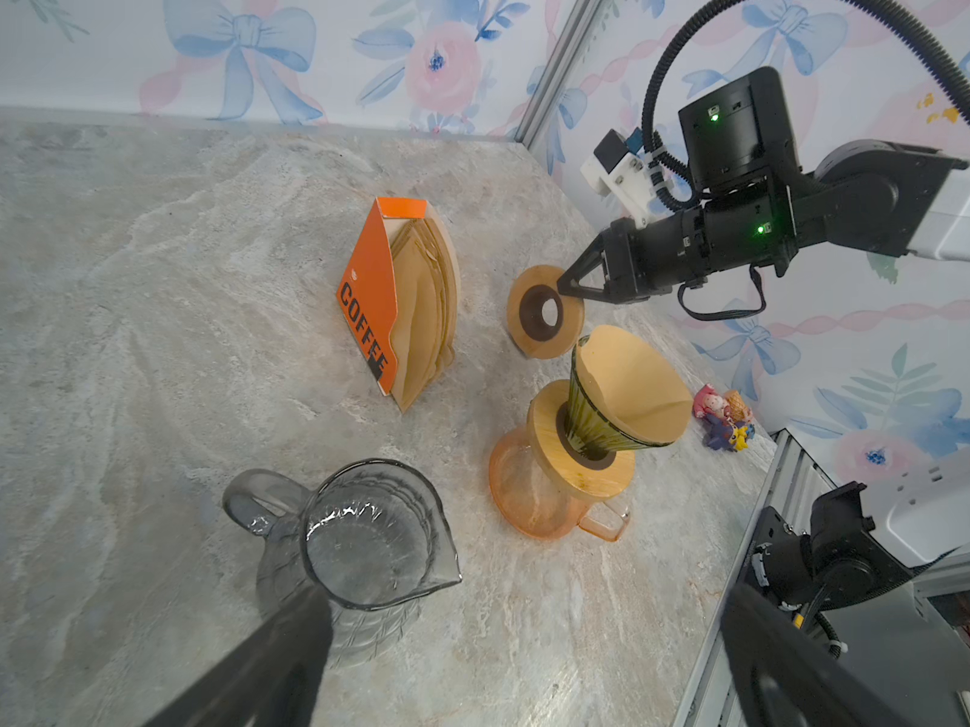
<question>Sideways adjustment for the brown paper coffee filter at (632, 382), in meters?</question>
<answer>0.084 to the right</answer>
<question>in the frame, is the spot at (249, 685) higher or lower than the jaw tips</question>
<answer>lower</answer>
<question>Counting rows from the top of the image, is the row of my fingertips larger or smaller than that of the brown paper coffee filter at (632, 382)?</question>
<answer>larger</answer>
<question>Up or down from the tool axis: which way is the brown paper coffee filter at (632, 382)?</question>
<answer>down</answer>
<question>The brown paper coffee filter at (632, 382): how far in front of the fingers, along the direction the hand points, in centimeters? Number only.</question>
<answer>22.6</answer>
